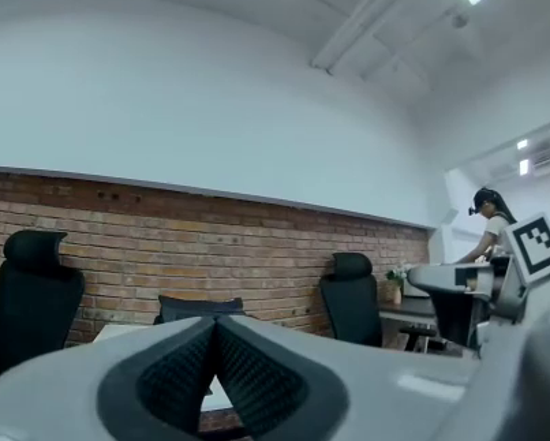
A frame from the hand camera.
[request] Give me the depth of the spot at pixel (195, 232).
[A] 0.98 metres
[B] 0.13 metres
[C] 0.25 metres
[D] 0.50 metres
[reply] [A] 0.98 metres
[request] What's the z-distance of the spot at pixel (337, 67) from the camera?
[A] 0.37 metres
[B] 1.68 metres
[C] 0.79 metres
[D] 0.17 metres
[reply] [B] 1.68 metres
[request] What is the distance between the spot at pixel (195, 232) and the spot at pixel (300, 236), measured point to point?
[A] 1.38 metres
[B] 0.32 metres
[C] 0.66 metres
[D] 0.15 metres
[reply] [C] 0.66 metres
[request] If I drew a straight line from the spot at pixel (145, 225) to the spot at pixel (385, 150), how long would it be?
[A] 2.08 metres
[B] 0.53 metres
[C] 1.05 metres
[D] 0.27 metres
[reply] [A] 2.08 metres
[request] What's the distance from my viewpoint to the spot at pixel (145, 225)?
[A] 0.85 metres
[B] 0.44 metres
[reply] [A] 0.85 metres
